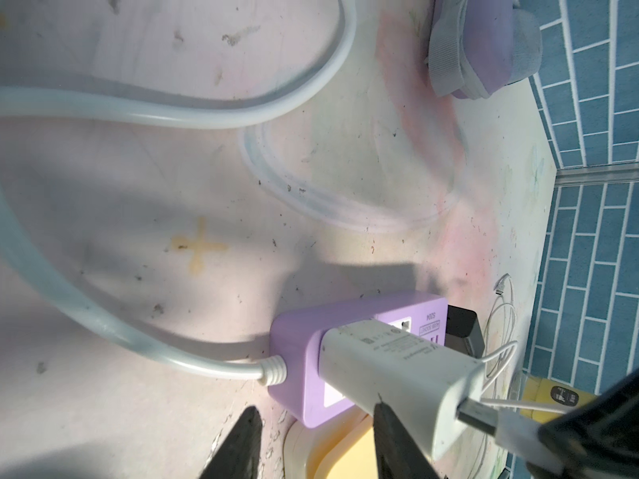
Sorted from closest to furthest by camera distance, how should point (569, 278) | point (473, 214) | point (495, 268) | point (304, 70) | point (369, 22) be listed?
1. point (304, 70)
2. point (369, 22)
3. point (473, 214)
4. point (495, 268)
5. point (569, 278)

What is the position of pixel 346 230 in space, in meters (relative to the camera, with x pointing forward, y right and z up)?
(0.180, 0.018, 0.005)

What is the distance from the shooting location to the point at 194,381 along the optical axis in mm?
119

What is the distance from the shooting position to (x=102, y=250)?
9.5cm

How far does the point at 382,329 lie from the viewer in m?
0.144

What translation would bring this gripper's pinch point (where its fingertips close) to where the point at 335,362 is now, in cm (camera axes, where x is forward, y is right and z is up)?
(3.2, 0.9, 0.1)

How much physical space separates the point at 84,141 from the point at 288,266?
0.096 metres

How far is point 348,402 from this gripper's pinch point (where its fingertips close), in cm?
6.6

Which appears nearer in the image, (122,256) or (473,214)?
(122,256)

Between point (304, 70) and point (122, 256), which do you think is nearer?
point (122, 256)

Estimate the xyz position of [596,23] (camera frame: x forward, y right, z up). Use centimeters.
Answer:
(34.2, 33.1, 24.1)

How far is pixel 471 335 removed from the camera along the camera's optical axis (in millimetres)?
226

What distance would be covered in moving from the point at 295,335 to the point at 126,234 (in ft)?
0.273

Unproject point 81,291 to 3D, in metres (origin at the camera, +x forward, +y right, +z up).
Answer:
(0.091, -0.083, -0.017)

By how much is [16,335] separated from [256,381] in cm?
9.6

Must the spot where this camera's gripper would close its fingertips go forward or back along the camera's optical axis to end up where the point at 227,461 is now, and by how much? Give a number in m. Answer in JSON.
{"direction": "back", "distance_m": 0.028}

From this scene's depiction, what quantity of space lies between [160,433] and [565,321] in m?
0.862

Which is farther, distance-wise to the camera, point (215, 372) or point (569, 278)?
point (569, 278)

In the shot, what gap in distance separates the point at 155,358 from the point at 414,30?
0.260m

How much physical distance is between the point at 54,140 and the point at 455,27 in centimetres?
23.5

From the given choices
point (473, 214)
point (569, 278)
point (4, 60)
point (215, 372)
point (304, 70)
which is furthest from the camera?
point (569, 278)

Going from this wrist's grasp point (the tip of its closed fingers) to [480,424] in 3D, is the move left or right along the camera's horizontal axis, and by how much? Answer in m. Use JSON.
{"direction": "right", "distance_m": 0.064}

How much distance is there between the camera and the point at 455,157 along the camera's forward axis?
280mm

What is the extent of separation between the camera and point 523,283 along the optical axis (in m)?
0.558

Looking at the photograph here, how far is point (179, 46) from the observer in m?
0.108

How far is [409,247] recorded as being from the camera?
0.235 metres

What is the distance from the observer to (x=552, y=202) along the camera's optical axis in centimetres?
70.9
